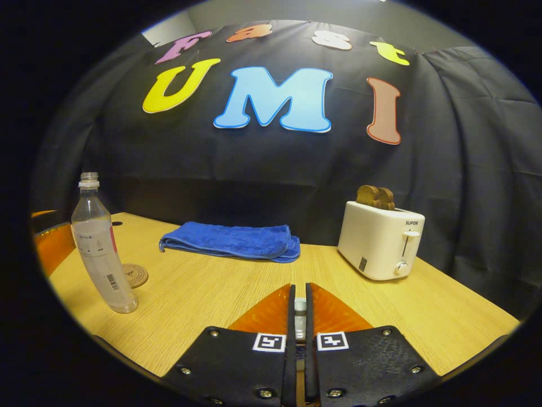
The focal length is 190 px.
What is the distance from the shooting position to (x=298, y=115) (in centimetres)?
47.1

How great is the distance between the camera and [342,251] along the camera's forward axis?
42.7 cm

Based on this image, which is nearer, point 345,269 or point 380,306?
point 380,306

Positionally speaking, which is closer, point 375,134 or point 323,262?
point 323,262

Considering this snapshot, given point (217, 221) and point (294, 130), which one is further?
point (217, 221)

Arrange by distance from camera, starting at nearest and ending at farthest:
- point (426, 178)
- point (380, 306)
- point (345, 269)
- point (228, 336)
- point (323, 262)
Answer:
point (228, 336) < point (380, 306) < point (345, 269) < point (323, 262) < point (426, 178)

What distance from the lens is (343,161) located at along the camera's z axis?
0.487m

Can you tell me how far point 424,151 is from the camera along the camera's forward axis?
0.447m

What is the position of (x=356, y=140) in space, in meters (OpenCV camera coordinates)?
(0.254, -0.222, 0.476)

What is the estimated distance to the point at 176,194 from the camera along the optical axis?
545 mm

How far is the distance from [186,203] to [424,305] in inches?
26.89

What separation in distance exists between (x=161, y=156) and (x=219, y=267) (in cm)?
45.7

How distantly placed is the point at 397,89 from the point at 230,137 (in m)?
0.668

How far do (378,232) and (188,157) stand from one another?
559mm

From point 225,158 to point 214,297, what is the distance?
0.410m

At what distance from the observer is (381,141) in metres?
0.472

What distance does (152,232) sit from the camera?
48.4cm

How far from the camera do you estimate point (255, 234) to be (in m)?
0.487

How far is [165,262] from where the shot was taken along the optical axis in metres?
0.331

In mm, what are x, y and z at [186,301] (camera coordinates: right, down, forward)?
(-138, 166, 217)

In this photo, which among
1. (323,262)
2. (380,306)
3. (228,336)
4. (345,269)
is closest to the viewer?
(228,336)

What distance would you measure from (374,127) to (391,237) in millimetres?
422

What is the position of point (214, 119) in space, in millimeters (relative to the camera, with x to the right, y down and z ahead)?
(-184, -290, 485)
